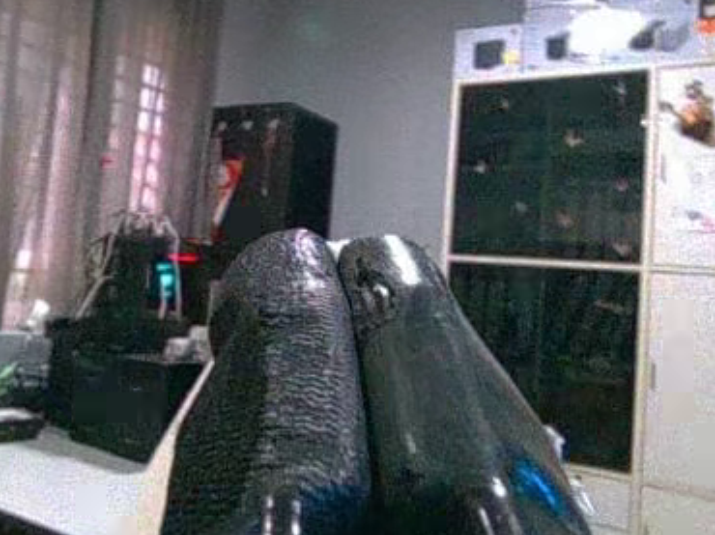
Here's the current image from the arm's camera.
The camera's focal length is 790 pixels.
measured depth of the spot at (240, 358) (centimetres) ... 6.9
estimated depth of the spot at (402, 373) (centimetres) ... 7.0
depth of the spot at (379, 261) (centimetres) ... 8.7
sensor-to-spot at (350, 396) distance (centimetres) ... 6.7
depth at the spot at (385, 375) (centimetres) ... 7.1
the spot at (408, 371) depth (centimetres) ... 7.0
